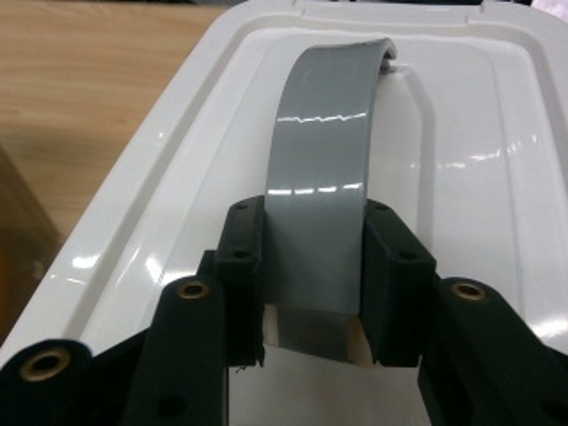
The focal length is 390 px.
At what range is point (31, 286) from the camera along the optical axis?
208 millimetres

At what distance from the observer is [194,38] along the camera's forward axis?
0.360 metres

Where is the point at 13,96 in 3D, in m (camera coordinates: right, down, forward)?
(-0.229, -0.099, 0.316)

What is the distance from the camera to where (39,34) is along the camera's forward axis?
37.8cm

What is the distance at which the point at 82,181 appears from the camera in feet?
0.835

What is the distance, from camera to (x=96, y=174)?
0.259 meters

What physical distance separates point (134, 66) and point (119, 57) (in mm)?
24

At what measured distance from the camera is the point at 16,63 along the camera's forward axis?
348mm

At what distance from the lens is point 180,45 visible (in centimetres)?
35.4

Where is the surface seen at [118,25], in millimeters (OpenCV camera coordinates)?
(-168, -190, 383)

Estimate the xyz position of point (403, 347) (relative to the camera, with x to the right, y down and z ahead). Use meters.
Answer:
(0.024, 0.027, 0.077)

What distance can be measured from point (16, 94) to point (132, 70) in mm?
98

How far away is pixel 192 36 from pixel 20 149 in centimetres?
18.5

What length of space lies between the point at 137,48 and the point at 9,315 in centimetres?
25.8

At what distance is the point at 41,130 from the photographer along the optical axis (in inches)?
11.35

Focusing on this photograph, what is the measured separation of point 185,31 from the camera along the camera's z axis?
37.0 centimetres
